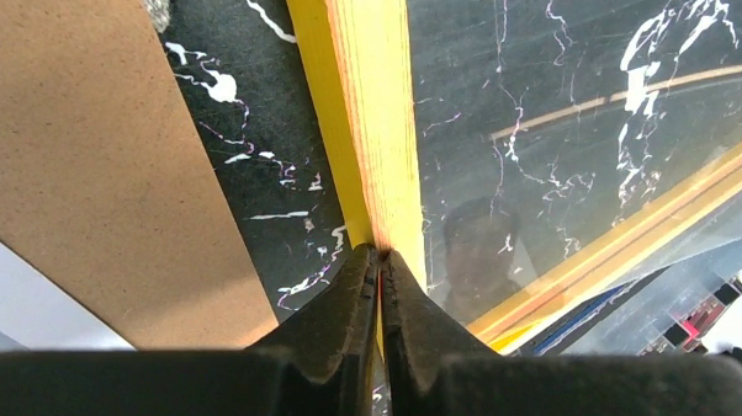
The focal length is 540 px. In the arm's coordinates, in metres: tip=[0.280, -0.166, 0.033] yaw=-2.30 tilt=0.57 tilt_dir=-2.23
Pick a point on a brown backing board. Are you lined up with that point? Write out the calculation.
Brown backing board: pixel (31, 113)
Where the gripper would land: (347, 216)
Offset right in the picture ≈ -0.057 m
Offset up in the picture ≈ 0.068 m
Picture right, in the arm's axes = (cos(yaw), sin(yaw)) = (cos(-2.30), sin(-2.30)) = (-0.666, -0.746)
Picture up, in the arm's axes = (-sin(yaw), cos(yaw)) = (0.746, -0.666)
Move = offset right × picture right + offset up × picture up = -0.057 × (-0.666, -0.746) + 0.068 × (0.746, -0.666) = (0.089, -0.003) m
Target = tip + move = (0.280, -0.166) + (0.089, -0.003) = (0.369, -0.169) m
Length of the move = √(0.089² + (-0.003)²) = 0.089 m
Lined up (within 0.02 m)? 0.089 ≥ 0.02, so no
